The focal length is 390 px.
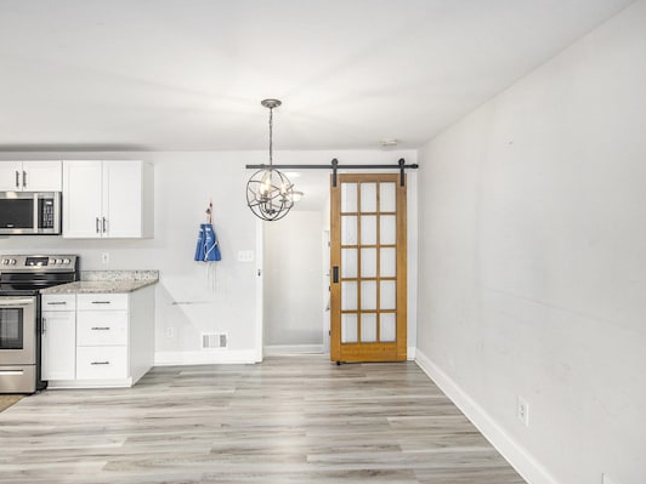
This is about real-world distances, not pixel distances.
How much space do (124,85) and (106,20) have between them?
773mm

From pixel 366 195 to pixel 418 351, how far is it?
181 centimetres

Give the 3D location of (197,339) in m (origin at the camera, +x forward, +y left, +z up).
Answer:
(4.18, 1.38, -1.06)

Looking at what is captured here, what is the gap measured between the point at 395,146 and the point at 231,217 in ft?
6.34

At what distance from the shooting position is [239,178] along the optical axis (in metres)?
4.22

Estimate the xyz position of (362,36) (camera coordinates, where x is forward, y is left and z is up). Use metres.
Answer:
(1.83, -0.18, 0.97)

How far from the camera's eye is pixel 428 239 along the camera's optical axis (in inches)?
160

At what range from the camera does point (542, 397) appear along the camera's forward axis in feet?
7.26

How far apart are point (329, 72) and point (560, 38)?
113 centimetres

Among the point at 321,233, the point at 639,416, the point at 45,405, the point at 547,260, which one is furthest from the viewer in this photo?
the point at 321,233

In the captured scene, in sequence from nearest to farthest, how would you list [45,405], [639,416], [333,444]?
[639,416]
[333,444]
[45,405]

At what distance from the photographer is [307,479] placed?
2.26 metres

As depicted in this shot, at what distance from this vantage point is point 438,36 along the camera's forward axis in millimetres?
1856

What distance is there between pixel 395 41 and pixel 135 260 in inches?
137

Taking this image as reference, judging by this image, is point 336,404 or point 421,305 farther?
point 421,305

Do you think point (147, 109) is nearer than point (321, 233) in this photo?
Yes

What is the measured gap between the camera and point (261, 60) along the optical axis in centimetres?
203

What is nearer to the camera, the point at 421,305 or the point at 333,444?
the point at 333,444

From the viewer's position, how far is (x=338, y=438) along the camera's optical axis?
2709 mm

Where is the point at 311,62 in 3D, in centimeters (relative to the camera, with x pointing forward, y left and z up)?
(208, 7, 97)

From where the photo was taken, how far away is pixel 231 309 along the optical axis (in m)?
4.23

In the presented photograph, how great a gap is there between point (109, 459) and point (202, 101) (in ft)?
7.96

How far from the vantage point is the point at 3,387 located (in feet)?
10.7
